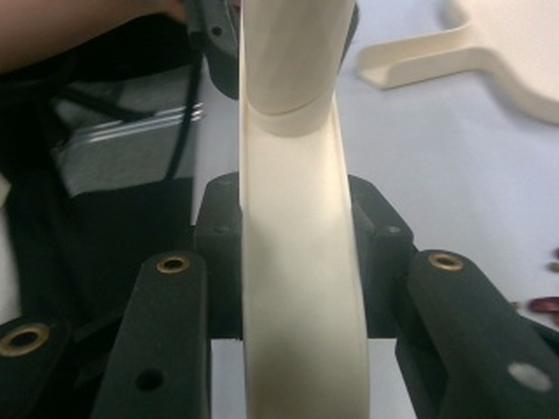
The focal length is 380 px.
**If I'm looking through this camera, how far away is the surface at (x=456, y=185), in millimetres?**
226 millimetres

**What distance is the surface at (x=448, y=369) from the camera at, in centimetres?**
5.8 centimetres

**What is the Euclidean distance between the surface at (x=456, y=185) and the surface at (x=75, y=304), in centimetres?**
26.2 centimetres

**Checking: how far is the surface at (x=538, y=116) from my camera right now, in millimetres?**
240 millimetres

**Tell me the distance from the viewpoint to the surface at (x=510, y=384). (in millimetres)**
48 millimetres

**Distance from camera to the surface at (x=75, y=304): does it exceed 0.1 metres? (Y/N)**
Y

